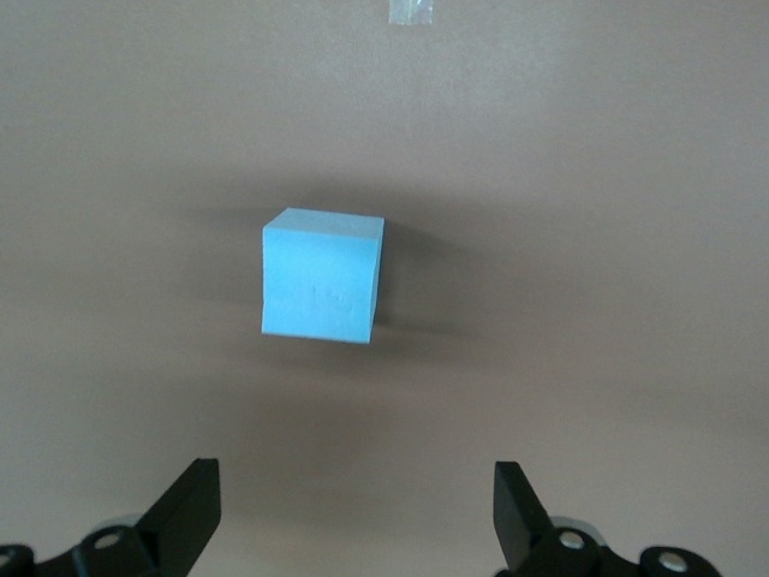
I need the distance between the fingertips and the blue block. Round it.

approximately 9 centimeters

